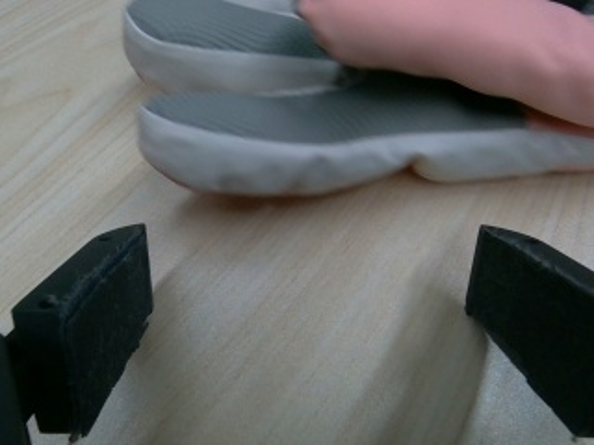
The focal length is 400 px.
The 3D distance between the spot at pixel (440, 271) and the spot at pixel (431, 290) comes to 0.6 centimeters.
In camera coordinates, the spot at pixel (489, 236) has a depth of 8.4 centimeters.
Between the spot at pixel (440, 271) and the spot at pixel (149, 284), the one closer to the camera is the spot at pixel (149, 284).
The distance from the camera to the spot at pixel (400, 301) is 10.7 centimeters.
In camera coordinates, the spot at pixel (64, 260) has a depth of 10.6 centimeters.
The camera is separated from the spot at pixel (522, 418) by 9.6 centimeters.
In camera coordinates, the spot at pixel (431, 290) has a depth of 10.9 centimeters.
